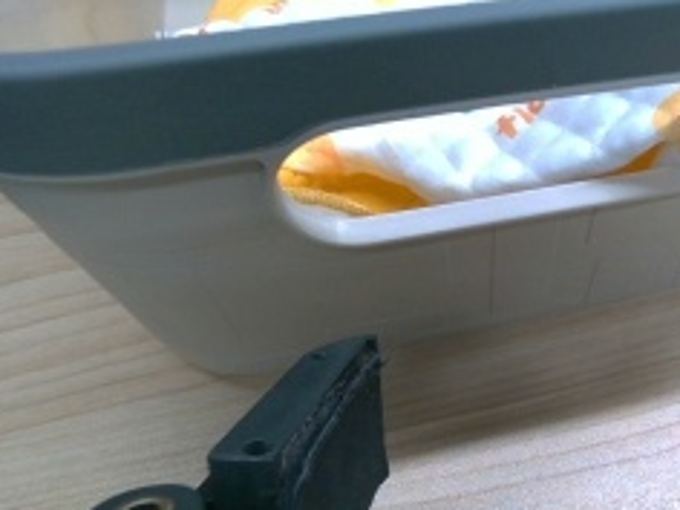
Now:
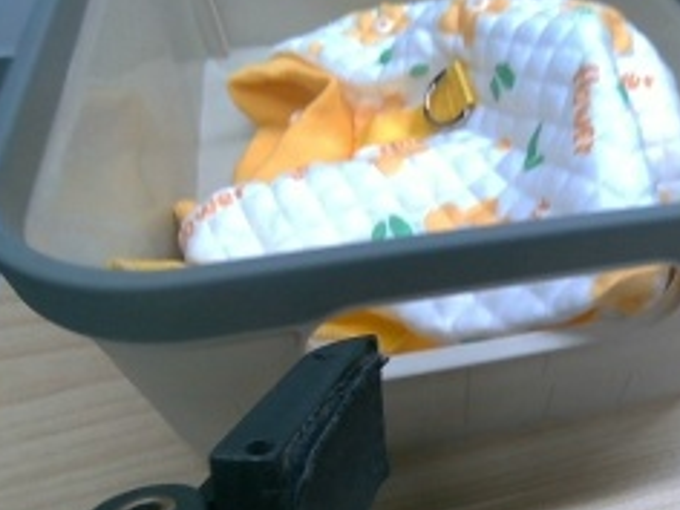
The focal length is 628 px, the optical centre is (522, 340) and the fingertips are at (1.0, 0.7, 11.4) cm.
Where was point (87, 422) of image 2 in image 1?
[45, 317]
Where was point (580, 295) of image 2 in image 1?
[640, 128]
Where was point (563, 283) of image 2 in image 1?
[618, 109]
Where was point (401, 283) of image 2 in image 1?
[395, 90]
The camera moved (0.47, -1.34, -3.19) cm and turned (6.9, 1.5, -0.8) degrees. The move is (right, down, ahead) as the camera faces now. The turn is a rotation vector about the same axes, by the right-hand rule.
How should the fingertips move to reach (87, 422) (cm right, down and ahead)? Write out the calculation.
In image 1: (45, 317)
Lens distortion: small
Without the rotation = (45, 317) rotated by (-6.9, -1.5, 0.8) degrees = (17, 386)
Disparity in x = 17 - 87 = -70 px
Pixels from centre = 17 - 522 = -505 px
Depth = (focal length * move right - pixels from centre * move ahead) / disparity = (628 * 0.47 - (-505) * (-3.19)) / (-70) = (295.16 - 1610.95) / (-70) = -1315.79 / (-70) = 18.8 cm
Right of the camera = (x - centre x) * depth / focal length = (87 - 522) * 18.8 / 628 = -13.0 cm
Down from the camera = (y - centre y) * depth / focal length = (422 - 340) * 18.8 / 628 = 2.5 cm
From the fingertips = (right, down, depth) - fingertips = (-13.0, 2.5, 18.8) - (1.0, 0.7, 11.4) = (-14.0, 1.8, 7.4) cm
Between the fingers? no
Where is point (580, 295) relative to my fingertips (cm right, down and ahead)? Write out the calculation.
In image 1: (640, 128)
Lens distortion: small
Without the rotation = (640, 128) rotated by (-6.9, -1.5, 0.8) degrees = (622, 212)
Disparity in y = 212 - 295 = -83 px
Pixels from centre = 212 - 340 = -128 px
Depth = (focal length * move down - pixels from centre * move ahead) / disparity = (628 * (-1.34) - (-128) * (-3.19)) / (-83) = (-841.52 - 408.32) / (-83) = -1249.84 / (-83) = 15.1 cm
Right of the camera = (x - centre x) * depth / focal length = (580 - 522) * 15.1 / 628 = 1.4 cm
Down from the camera = (y - centre y) * depth / focal length = (295 - 340) * 15.1 / 628 = -1.1 cm
From the fingertips = (right, down, depth) - fingertips = (1.4, -1.1, 15.1) - (1.0, 0.7, 11.4) = (0.4, -1.8, 3.7) cm
Between the fingers? no
